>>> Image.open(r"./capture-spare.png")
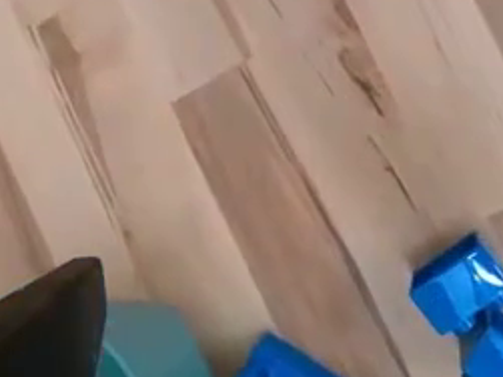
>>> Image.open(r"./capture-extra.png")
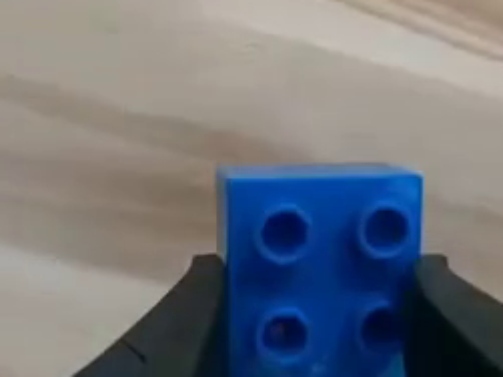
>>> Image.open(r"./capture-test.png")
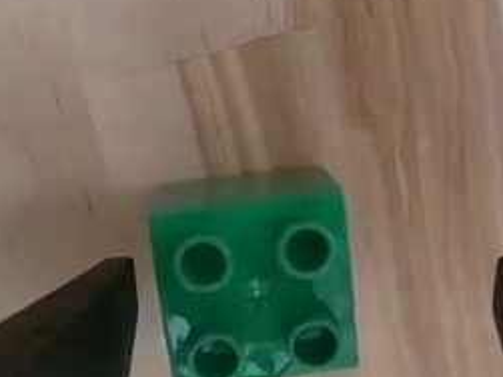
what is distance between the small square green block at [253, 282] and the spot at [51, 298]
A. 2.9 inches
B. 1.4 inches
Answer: B. 1.4 inches
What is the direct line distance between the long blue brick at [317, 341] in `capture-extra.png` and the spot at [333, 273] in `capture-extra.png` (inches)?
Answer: 0.4 inches
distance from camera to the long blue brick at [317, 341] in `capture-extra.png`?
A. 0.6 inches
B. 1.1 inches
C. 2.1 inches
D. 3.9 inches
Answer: D. 3.9 inches
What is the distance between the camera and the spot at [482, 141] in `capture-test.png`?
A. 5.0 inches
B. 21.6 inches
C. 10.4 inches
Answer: A. 5.0 inches
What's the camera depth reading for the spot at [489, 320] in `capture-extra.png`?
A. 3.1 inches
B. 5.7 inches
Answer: A. 3.1 inches
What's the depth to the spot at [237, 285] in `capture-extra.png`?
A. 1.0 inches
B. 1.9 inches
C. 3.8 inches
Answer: C. 3.8 inches
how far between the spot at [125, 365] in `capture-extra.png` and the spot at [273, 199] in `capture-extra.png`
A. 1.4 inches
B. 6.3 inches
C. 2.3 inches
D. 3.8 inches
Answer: A. 1.4 inches
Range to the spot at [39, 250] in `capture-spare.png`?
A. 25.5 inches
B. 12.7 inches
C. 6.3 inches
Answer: B. 12.7 inches
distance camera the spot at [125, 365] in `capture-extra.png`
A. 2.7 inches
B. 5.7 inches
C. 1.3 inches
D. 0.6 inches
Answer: A. 2.7 inches
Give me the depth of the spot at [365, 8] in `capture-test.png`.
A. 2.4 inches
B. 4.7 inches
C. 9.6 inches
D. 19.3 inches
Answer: B. 4.7 inches
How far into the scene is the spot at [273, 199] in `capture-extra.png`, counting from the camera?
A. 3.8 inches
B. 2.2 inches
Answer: A. 3.8 inches
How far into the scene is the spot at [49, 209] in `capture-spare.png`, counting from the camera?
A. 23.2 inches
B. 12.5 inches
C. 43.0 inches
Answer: B. 12.5 inches
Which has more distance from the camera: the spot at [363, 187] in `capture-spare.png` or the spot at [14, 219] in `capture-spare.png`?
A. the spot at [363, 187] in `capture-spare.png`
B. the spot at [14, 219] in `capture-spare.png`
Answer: B. the spot at [14, 219] in `capture-spare.png`
